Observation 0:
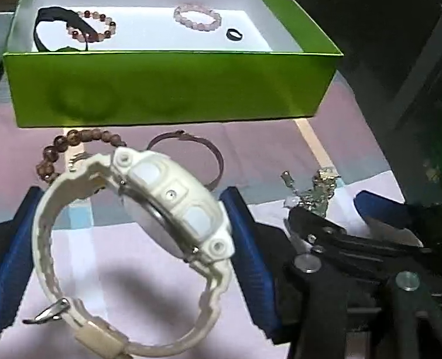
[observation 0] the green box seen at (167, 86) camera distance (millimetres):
256
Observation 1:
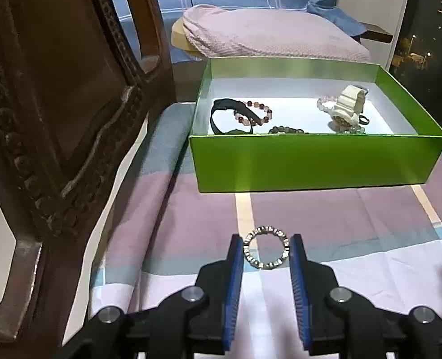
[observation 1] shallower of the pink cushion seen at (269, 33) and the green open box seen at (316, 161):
green open box
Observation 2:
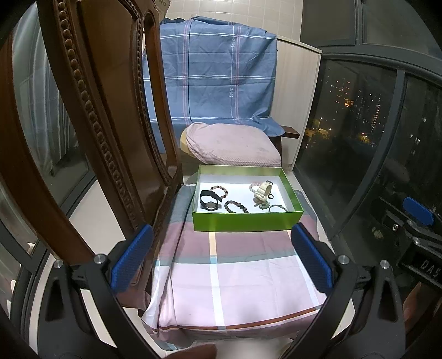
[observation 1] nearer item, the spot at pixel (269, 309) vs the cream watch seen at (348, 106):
spot at pixel (269, 309)
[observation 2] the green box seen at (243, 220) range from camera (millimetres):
385
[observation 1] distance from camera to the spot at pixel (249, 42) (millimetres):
421
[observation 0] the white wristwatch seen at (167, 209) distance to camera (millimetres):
96
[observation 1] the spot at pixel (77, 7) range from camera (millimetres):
163
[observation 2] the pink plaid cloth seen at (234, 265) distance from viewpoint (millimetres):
335
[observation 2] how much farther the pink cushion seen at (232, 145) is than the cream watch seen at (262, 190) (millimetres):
176
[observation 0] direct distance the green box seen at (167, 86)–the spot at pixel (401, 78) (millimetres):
793
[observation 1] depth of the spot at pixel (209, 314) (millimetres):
75
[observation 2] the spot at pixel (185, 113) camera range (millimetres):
1017
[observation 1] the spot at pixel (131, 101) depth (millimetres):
253
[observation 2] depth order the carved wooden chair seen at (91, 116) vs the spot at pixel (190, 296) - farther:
spot at pixel (190, 296)
